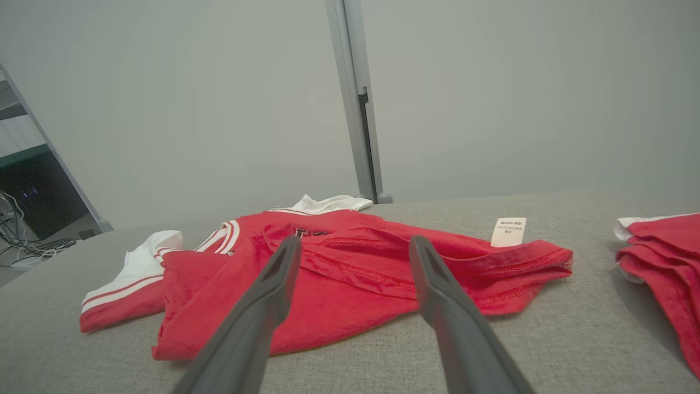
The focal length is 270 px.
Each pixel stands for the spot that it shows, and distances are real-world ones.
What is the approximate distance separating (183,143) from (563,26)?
90.4 centimetres

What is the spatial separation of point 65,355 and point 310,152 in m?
0.569

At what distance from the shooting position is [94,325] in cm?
24.4

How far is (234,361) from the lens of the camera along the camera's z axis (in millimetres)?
60

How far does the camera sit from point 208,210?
33.15 inches

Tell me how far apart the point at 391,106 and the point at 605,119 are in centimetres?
43.3

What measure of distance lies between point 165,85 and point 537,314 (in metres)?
0.872

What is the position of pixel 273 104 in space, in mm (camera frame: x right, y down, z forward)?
(-185, -277, 653)

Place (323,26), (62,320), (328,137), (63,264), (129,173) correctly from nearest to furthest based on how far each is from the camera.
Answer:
(62,320) → (63,264) → (323,26) → (328,137) → (129,173)

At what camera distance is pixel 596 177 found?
0.579m

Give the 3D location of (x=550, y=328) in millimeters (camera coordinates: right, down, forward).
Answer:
(136, 74, 178)

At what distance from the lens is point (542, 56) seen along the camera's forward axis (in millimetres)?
503

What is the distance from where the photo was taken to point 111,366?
0.698ft

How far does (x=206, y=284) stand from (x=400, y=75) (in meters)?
0.546

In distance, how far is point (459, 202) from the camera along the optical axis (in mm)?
369

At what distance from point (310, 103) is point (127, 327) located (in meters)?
0.553

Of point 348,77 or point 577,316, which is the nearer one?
point 577,316

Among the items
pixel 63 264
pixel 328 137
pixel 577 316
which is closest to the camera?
pixel 577 316

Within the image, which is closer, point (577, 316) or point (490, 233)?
point (577, 316)

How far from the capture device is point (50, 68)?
695mm

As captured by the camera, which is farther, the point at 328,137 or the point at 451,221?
the point at 328,137

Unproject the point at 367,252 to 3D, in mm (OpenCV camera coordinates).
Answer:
(17, 31, 253)

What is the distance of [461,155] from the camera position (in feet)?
2.036
